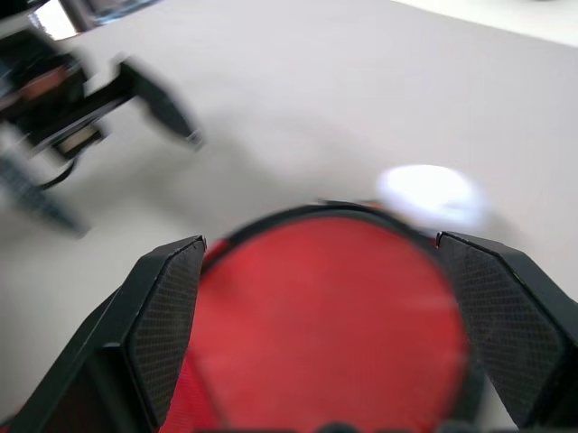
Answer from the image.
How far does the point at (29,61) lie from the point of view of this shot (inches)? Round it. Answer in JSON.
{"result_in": 8}
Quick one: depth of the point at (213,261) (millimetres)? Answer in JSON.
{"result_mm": 238}
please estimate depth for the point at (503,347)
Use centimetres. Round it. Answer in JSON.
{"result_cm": 7}
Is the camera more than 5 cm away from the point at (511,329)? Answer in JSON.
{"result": true}
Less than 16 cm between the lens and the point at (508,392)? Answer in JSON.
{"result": true}
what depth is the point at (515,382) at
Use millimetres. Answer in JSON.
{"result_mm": 69}
